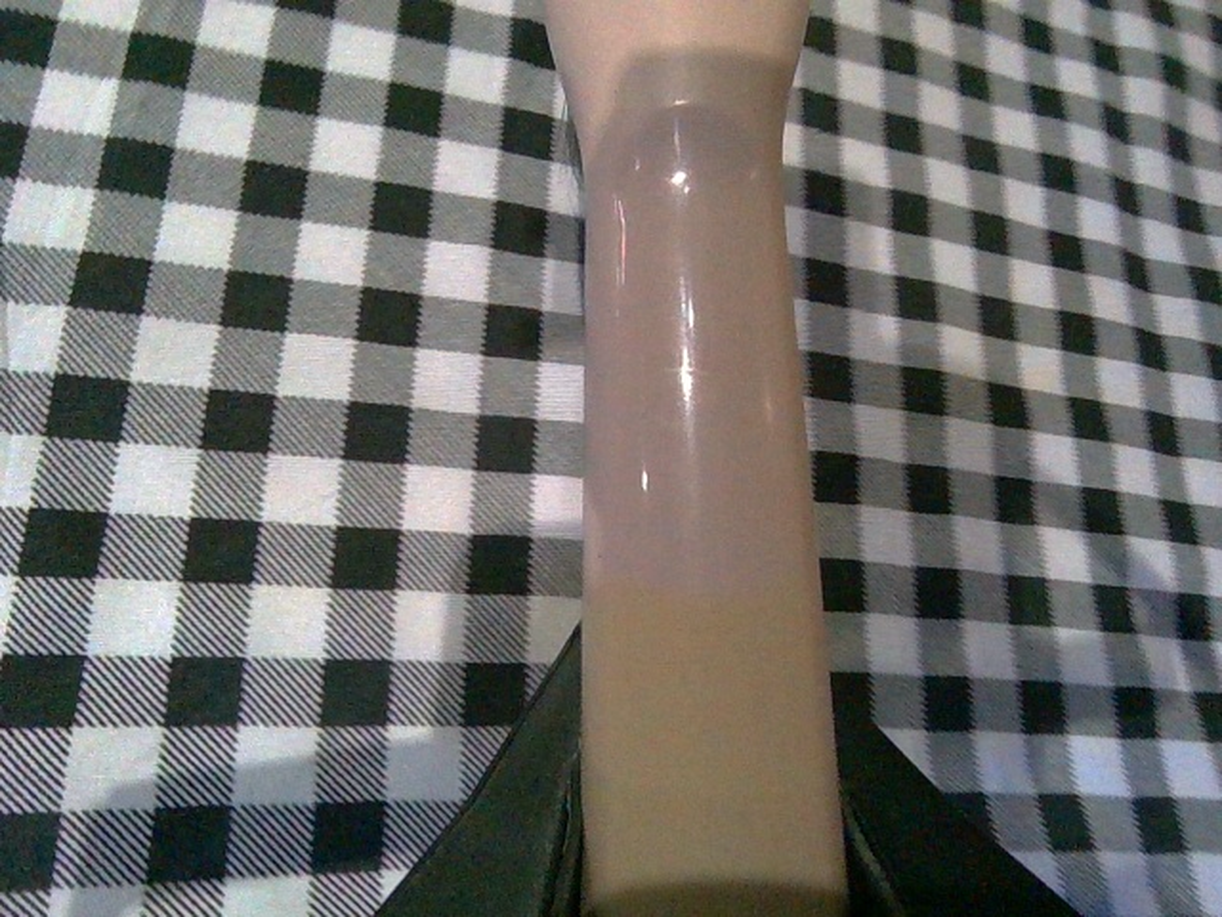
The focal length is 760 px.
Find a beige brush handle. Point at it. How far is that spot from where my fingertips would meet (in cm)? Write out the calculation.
Where the fingertips would meet: pixel (670, 637), depth ≈ 10.0 cm
Beige brush handle: pixel (711, 803), depth ≈ 6.6 cm
Forward = object depth − fingertip depth = 6.6 − 10.0 = -3.4 cm
Right of the fingertips ≈ 0.1 cm
Down from the fingertips ≈ 0.7 cm
Total distance = √(forward² + right² + down²) = √((-3.4)² + 0.1² + 0.7²) = 3.5 cm
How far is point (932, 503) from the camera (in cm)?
13.8
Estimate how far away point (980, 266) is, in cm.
15.4
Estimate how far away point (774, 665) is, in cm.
7.0
